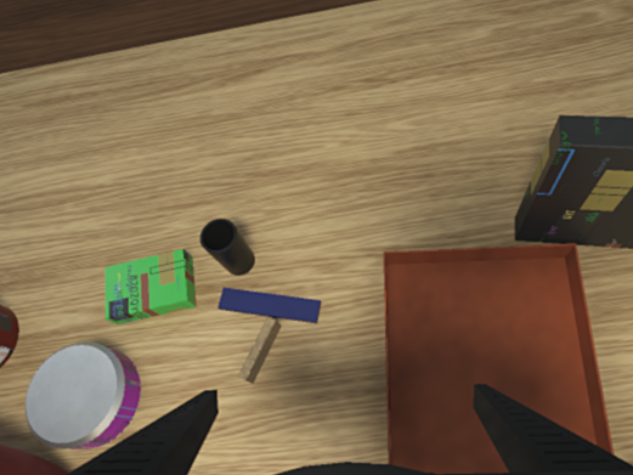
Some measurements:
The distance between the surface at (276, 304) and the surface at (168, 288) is 10 centimeters.
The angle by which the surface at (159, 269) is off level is 0 deg.
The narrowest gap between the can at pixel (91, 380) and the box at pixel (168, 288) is 2 centimeters.
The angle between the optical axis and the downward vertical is 27 deg.
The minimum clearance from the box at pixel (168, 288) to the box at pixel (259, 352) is 7 centimeters.
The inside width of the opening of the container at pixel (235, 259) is 3 centimeters.
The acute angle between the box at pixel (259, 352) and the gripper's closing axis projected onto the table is 65 deg.
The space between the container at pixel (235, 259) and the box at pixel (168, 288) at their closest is 3 centimeters.
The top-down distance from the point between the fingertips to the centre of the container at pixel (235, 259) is 20 centimeters.
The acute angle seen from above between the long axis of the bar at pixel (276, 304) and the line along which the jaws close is 11 deg.
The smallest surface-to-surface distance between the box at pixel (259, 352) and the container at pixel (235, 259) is 5 centimeters.
